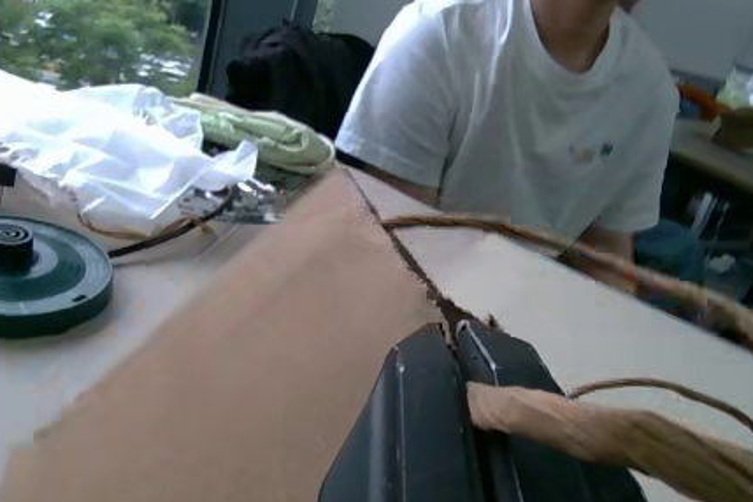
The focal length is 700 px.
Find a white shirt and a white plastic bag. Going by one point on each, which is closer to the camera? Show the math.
White shirt: pixel (466, 111), depth: about 88.1 cm
White plastic bag: pixel (111, 151), depth: about 50.7 cm
Depths: 50.7 < 88.1
Answer: white plastic bag
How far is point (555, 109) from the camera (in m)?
0.86
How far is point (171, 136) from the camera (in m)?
0.55
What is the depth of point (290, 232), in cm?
16.2
